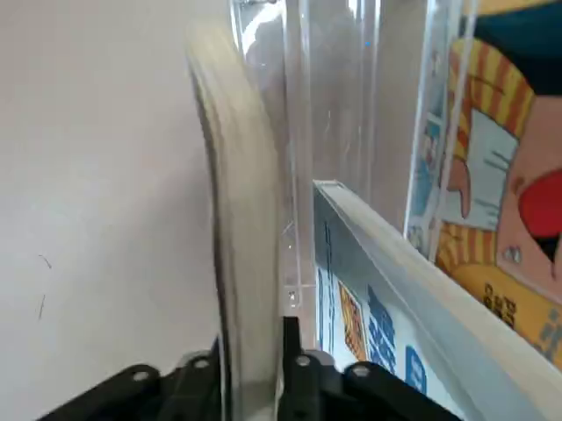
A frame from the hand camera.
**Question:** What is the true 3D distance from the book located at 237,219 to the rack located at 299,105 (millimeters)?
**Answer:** Around 241 millimeters.

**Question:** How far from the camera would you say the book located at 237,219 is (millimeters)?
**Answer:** Around 101 millimeters.

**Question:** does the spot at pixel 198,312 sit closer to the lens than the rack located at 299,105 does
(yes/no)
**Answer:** No.

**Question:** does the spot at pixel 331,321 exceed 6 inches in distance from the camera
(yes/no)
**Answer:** Yes.

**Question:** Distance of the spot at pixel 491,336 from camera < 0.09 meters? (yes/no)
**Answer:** No.

